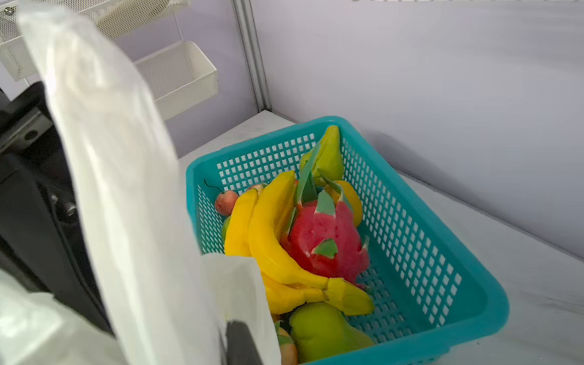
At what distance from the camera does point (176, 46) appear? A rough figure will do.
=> 0.66 meters
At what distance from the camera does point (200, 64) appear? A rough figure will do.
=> 0.64 meters
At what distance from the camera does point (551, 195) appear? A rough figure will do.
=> 0.47 meters
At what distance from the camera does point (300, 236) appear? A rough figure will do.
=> 0.41 meters
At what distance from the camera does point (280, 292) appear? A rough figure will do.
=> 0.36 meters
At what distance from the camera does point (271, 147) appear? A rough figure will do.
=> 0.56 meters
